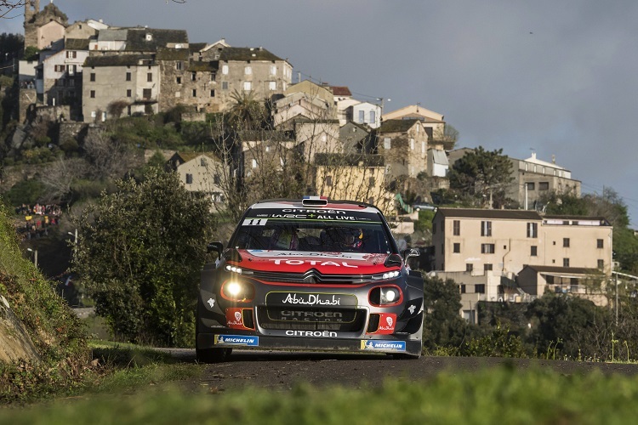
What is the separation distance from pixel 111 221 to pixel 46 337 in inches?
665

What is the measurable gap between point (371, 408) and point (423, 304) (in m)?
7.59

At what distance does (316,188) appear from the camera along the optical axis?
3262 cm

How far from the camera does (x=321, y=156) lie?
34062mm

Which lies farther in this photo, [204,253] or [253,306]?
[204,253]

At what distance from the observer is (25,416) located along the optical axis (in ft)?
15.3

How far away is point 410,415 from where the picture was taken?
4.49 meters

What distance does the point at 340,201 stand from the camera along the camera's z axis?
14.3m

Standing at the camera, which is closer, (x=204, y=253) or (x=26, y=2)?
(x=26, y=2)

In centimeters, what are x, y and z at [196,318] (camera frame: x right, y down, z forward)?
(-126, 109, 1215)

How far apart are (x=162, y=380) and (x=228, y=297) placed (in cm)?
185

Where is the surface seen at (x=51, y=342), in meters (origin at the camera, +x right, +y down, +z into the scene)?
(-2.45, 1.19, 10.77)

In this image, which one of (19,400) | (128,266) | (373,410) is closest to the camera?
(373,410)

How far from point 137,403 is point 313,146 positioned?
30024 mm

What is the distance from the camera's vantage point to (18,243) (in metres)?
13.5

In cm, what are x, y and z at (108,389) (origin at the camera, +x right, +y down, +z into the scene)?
(-166, 140, 927)

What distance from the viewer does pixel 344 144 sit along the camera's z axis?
3409 centimetres

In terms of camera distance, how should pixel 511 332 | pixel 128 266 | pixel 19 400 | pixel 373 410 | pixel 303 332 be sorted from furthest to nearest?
pixel 511 332 > pixel 128 266 > pixel 303 332 > pixel 19 400 > pixel 373 410

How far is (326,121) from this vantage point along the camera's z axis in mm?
39062

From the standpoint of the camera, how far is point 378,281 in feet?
38.1

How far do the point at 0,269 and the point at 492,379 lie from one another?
7143 millimetres

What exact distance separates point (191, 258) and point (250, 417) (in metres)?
22.9

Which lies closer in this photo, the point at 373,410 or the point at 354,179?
the point at 373,410
